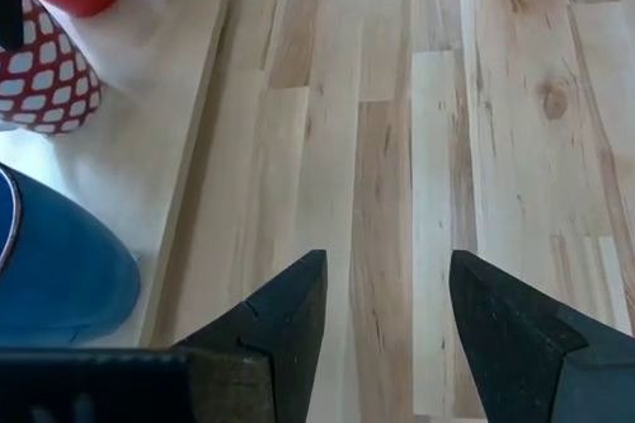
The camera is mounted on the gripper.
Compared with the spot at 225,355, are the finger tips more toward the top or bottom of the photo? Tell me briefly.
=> The finger tips are closer to the top edge than the spot at 225,355.
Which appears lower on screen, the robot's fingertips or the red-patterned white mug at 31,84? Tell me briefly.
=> The robot's fingertips are lower in the picture.
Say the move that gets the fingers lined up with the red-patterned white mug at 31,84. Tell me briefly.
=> Adjust 0.227 m left and 0.034 m up.
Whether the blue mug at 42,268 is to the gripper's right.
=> Nope
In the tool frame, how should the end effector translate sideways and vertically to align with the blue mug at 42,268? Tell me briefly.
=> Shift 0.146 m left and 0.033 m down.
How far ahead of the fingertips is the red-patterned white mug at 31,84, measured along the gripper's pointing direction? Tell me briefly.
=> Looks like 0.183 m.
